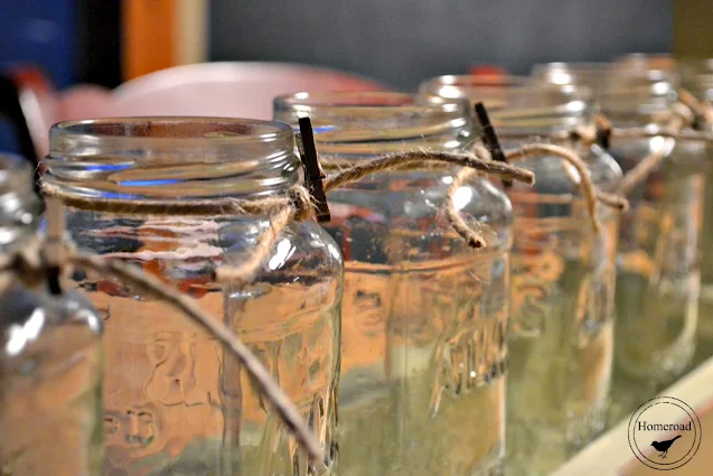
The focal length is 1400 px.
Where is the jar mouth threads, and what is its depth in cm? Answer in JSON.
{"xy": [170, 158], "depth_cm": 38.7}
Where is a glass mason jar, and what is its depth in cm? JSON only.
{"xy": [651, 232], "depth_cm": 65.5}
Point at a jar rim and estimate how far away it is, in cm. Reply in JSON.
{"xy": [172, 130], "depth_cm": 42.1}
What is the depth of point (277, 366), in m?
0.421
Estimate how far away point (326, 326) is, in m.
0.432
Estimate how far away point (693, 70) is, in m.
0.727
